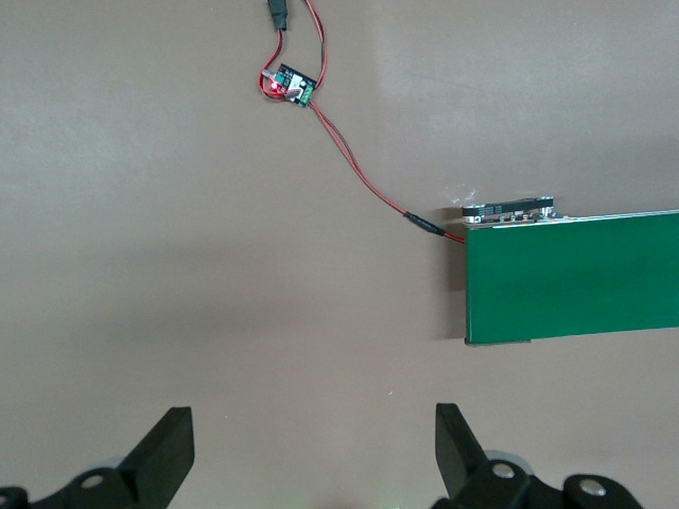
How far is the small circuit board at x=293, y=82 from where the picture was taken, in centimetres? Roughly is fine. around 50 cm
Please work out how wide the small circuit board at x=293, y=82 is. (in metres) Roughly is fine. around 0.03 m
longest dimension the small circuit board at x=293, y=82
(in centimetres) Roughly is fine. around 5 cm
